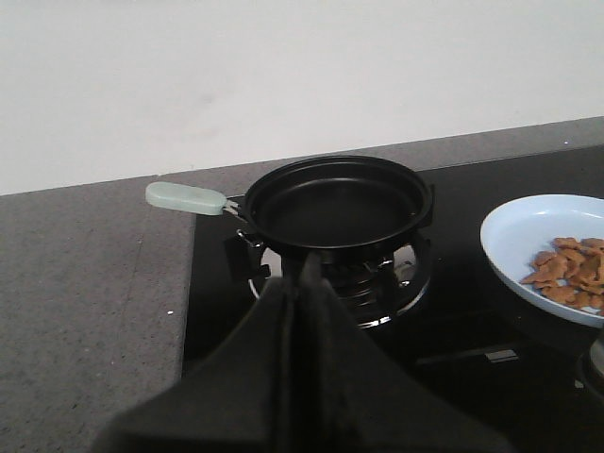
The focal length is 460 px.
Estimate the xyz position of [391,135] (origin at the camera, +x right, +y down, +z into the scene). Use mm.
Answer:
(134, -106, 701)

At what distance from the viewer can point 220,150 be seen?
26.50 inches

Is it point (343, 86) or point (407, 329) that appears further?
point (343, 86)

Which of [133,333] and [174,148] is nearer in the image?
[133,333]

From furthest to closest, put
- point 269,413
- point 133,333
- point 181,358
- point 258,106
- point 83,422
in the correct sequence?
point 258,106, point 133,333, point 181,358, point 83,422, point 269,413

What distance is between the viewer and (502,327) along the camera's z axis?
0.380 m

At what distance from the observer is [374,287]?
41.0 cm

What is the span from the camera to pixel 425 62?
2.127 ft

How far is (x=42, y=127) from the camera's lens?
617mm

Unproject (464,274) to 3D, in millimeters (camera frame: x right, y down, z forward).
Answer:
(153, 65, 438)

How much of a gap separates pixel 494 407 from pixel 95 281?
0.383 metres

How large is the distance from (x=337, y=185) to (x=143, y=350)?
23.6 centimetres

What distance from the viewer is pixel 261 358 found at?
7.8cm

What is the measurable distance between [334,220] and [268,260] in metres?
0.078

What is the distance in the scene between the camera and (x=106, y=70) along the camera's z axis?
1.939 ft

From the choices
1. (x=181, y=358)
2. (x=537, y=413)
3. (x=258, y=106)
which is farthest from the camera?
(x=258, y=106)

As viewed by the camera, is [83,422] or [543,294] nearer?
[83,422]

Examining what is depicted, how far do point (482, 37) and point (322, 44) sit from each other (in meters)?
0.224

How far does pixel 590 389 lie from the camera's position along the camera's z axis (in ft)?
1.071

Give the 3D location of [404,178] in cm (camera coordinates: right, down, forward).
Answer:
(9.7, -2.6, 44.2)

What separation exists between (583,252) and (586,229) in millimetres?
55

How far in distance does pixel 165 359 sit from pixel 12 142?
416 millimetres

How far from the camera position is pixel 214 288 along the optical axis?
451 millimetres
